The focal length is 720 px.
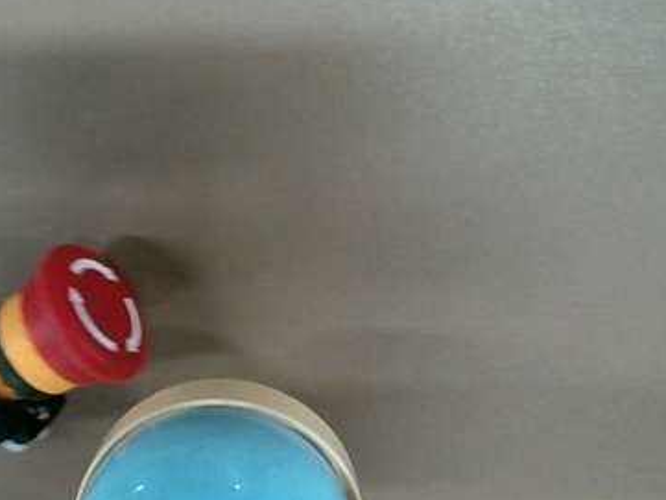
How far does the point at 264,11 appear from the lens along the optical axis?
17.6cm

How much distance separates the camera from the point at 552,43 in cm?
17.8

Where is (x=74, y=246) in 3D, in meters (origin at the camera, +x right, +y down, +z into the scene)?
(-0.067, -0.001, 0.180)

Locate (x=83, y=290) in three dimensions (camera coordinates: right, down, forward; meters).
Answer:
(-0.062, 0.010, 0.173)

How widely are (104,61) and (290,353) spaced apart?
0.091 meters

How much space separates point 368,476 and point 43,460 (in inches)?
3.90

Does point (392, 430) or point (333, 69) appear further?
point (392, 430)

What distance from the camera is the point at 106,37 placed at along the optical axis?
0.178m

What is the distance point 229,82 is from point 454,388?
0.334 ft

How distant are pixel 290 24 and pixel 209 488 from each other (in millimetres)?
111

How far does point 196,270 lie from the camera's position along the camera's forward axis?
0.192 meters

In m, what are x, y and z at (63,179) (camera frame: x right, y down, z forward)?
(-0.072, -0.019, 0.186)

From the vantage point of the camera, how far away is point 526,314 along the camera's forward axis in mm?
194

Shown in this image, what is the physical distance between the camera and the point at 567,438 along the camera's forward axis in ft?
0.666

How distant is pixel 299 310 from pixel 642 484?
0.109 meters

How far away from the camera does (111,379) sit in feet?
0.566

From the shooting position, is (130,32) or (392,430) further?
(392,430)

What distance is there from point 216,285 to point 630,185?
0.355ft

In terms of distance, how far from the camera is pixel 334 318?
0.195 metres

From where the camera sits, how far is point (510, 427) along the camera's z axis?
0.202m

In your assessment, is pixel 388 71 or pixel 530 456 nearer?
pixel 388 71
